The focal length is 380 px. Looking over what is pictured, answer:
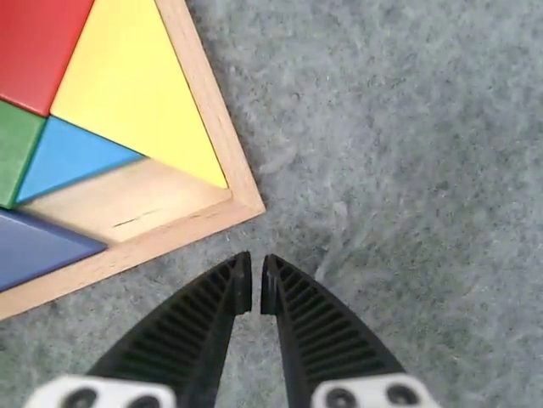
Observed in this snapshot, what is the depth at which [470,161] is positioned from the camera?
0.178m

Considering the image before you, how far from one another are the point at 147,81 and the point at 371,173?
3.89 inches

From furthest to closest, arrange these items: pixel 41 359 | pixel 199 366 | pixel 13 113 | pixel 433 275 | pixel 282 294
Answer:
1. pixel 433 275
2. pixel 41 359
3. pixel 13 113
4. pixel 282 294
5. pixel 199 366

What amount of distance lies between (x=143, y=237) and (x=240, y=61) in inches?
3.17

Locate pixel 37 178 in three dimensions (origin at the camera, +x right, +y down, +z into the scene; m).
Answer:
(-0.088, -0.009, 0.139)

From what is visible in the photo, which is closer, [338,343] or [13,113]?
[338,343]

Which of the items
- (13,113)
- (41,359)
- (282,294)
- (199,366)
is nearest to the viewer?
(199,366)

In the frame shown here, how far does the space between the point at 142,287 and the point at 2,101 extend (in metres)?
0.085

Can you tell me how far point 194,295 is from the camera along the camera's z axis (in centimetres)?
10.5

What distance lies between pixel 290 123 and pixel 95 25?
0.262 feet

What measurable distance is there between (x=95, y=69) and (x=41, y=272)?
0.253ft

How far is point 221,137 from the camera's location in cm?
14.9

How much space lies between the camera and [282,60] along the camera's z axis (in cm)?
15.7

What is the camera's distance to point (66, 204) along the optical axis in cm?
14.8

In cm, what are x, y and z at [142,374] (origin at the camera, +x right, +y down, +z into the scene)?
(-2.8, 3.4, 7.8)

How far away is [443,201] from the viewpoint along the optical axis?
6.99 inches

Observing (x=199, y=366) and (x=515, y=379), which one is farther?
(x=515, y=379)

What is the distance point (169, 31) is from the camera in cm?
14.1

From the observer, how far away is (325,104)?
162 millimetres

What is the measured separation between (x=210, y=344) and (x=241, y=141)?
90 millimetres

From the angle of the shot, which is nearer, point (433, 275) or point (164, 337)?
point (164, 337)

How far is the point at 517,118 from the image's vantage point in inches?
7.06

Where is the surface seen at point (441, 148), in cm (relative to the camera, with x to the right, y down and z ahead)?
(7.3, -2.5, 17.4)
